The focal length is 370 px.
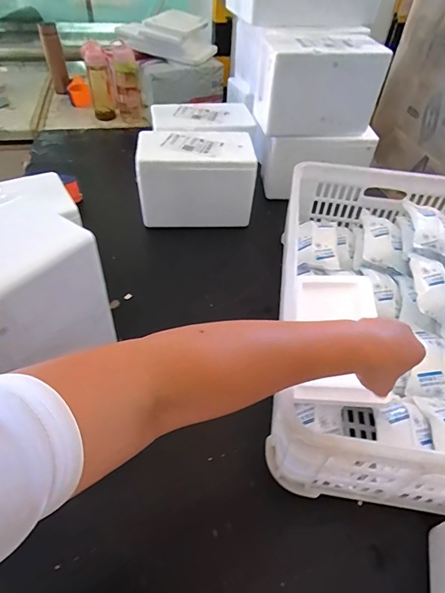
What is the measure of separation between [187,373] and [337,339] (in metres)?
0.143

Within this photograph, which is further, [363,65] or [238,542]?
[363,65]

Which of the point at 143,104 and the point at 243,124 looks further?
the point at 143,104

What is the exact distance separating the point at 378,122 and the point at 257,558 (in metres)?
1.660

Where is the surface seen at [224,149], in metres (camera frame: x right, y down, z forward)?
(0.004, -0.320, 0.796)

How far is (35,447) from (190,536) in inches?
14.61

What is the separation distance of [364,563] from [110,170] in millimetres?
1116

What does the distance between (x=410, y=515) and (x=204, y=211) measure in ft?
2.207

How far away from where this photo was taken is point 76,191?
89.6cm

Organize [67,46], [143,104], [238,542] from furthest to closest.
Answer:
[67,46], [143,104], [238,542]

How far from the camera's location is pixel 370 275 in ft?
2.295

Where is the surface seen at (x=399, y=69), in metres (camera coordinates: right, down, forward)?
(0.693, -0.889, 1.433)

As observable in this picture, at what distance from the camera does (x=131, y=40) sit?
1164 millimetres

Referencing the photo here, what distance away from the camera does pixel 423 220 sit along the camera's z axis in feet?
2.274

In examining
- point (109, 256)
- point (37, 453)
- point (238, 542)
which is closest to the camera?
point (37, 453)

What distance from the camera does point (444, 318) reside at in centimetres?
63.1

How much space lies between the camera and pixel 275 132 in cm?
83.6

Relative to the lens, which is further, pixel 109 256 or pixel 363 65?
pixel 109 256

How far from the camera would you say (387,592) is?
1.384 ft

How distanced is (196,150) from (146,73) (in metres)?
0.570

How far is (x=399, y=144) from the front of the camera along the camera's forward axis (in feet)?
4.890

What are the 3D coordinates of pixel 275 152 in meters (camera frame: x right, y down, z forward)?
(0.127, -0.346, 0.880)

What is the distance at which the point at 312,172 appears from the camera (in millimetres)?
767
